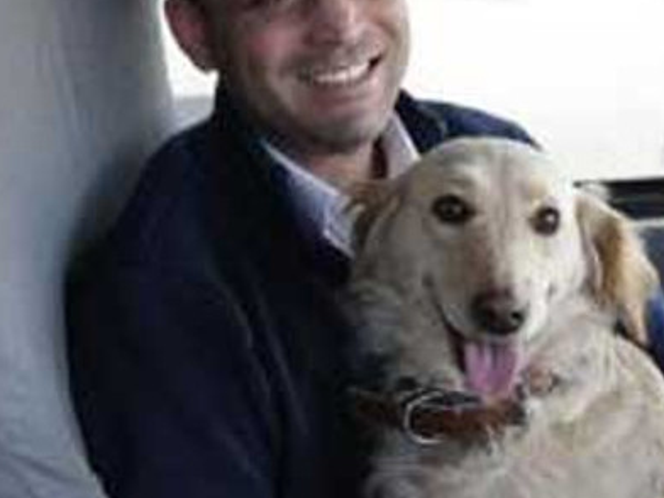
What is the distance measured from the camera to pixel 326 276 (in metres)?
1.54

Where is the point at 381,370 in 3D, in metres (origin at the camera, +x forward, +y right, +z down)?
(1.57, 0.05, 0.13)

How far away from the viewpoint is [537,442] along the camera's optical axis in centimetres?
154

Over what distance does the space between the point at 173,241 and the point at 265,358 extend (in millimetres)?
140

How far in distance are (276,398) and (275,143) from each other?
0.29 m

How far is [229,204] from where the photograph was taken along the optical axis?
1463 mm

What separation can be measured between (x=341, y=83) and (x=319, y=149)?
9cm

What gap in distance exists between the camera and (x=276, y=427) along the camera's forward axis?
142 centimetres

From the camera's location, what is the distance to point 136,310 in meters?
1.32

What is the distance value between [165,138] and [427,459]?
0.47 metres

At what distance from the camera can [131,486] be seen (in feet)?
4.22

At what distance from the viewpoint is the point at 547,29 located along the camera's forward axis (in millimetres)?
3197

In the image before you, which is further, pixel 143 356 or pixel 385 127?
pixel 385 127

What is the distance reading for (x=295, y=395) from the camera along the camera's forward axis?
145cm

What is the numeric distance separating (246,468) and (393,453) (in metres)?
0.26

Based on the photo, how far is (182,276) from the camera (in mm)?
1345

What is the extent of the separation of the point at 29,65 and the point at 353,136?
0.37 m

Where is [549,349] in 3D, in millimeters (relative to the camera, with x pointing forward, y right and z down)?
(1593, 234, 109)

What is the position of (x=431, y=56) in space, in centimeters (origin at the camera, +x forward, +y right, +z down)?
(325, 22, -42)
